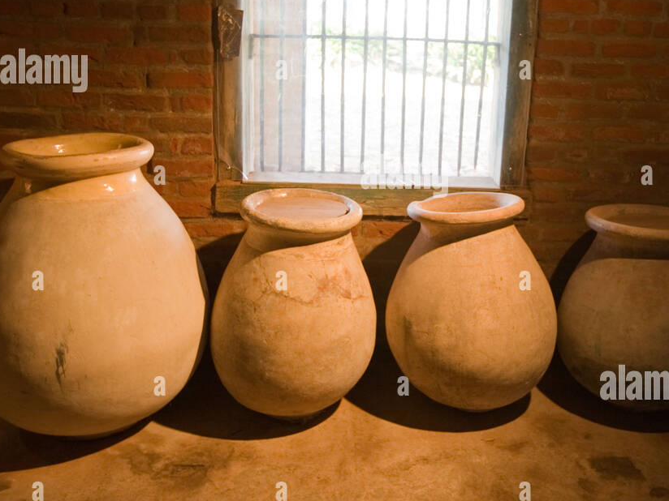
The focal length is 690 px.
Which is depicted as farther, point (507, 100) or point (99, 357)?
point (507, 100)

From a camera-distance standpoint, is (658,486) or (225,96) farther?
(225,96)

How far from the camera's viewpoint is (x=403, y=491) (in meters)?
2.56

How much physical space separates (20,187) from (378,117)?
1628mm

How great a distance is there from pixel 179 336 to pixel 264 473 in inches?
24.2

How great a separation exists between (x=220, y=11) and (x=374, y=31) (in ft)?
2.41

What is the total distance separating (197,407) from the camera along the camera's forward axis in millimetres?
3144

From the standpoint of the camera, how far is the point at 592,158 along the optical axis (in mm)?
3268

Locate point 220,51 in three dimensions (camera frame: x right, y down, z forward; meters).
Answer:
(-0.51, -0.89, 3.12)

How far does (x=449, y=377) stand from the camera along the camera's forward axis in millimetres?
2840

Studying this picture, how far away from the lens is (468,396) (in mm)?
2866

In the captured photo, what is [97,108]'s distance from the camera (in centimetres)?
320

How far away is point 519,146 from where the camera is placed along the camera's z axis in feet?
10.7

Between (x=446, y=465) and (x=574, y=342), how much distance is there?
2.62ft

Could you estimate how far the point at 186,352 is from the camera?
9.24 ft

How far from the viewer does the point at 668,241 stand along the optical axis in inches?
110

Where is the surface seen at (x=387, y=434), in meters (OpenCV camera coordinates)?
(0.23, 0.77, 2.92)

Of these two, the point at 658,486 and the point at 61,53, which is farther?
the point at 61,53

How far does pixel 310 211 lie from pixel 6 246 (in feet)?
3.73

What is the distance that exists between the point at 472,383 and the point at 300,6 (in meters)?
1.92

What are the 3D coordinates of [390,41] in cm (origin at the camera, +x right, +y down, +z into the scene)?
(28, -102, 333)
